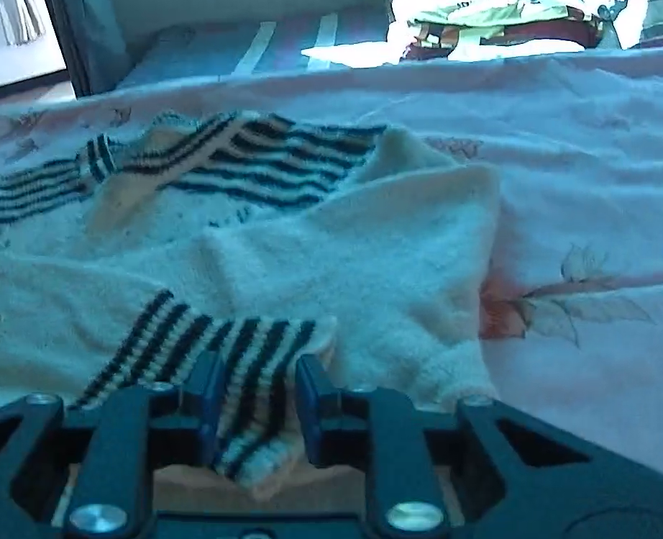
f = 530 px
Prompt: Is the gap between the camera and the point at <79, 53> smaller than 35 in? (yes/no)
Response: No

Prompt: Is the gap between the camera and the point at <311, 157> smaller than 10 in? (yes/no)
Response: No

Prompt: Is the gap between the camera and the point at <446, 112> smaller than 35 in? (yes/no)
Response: Yes

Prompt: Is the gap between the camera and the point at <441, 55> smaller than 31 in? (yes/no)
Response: No

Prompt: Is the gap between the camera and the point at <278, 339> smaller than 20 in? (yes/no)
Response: Yes

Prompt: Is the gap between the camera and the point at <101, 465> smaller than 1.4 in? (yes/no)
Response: No

